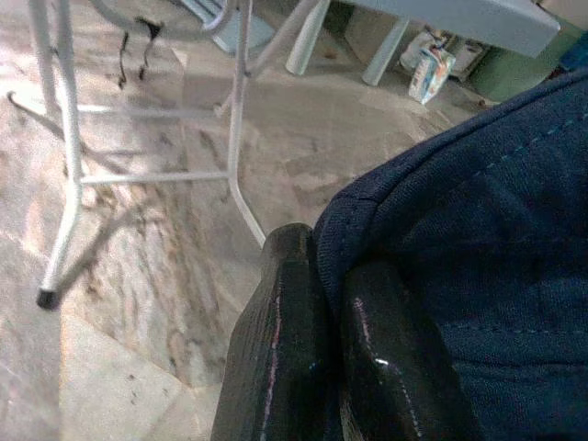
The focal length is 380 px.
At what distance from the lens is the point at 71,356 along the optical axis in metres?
0.685

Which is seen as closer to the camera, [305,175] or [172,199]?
[172,199]

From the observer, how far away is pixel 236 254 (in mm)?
931

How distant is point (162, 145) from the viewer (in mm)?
1049

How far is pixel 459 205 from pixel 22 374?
2.642 ft

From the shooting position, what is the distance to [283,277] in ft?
0.227

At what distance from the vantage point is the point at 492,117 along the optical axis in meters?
0.079

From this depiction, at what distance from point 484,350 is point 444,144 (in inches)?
2.10

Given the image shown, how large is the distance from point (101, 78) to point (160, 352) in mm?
837

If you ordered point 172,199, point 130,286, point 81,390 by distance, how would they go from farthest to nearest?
1. point 172,199
2. point 130,286
3. point 81,390

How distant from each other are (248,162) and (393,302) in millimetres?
1101

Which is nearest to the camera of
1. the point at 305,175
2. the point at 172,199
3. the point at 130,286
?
the point at 130,286

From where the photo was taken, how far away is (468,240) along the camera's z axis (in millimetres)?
86

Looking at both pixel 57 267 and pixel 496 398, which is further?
pixel 57 267

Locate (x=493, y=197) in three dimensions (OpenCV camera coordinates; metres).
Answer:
(0.042, -0.005, 0.081)

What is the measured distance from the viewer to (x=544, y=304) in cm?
9.3

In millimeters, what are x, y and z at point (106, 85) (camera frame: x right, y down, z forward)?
(-563, -395, 1100)

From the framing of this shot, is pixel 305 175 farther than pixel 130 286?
Yes

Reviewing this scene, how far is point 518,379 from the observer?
0.300 ft

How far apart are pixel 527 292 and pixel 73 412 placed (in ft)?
2.520

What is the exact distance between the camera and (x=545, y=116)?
7.6 centimetres

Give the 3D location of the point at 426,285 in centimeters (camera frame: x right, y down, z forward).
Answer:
(3.1, 1.6, 9.1)

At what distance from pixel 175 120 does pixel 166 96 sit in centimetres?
11.5
